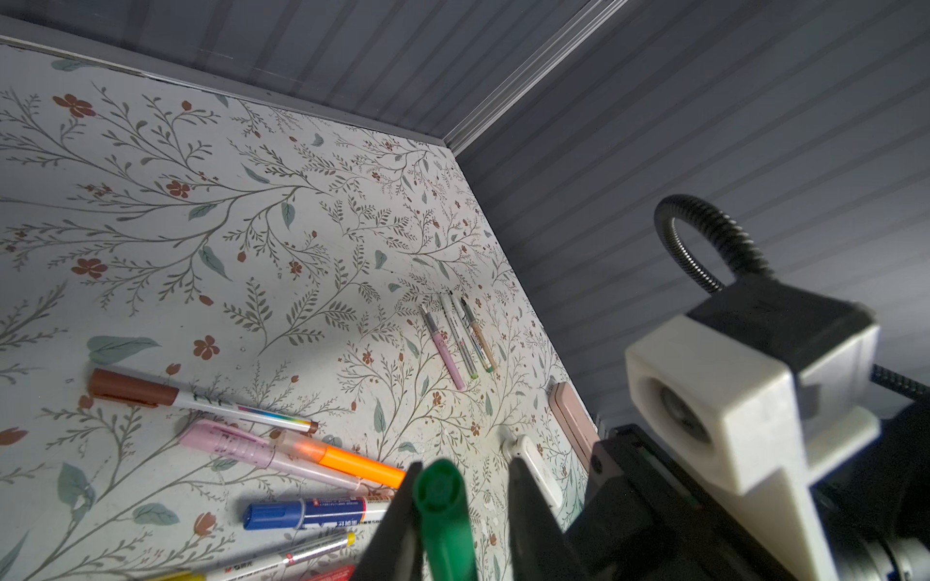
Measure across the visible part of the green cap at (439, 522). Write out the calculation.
Actual size ≈ 1.1 cm
Edge pixels: (419, 525), (470, 518)
Size in the image = sqrt((470 - 419)^2 + (525 - 518)^2) = 51 px
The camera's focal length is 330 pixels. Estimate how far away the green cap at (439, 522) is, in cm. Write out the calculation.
Depth = focal length * actual size / size in the image = 330 * 1.1 / 51 = 7.1 cm
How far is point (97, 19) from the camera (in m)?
0.281
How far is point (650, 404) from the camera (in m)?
0.094
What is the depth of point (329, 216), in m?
0.393
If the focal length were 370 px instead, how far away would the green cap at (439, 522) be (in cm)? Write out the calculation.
Depth = focal length * actual size / size in the image = 370 * 1.1 / 51 = 8.0 cm
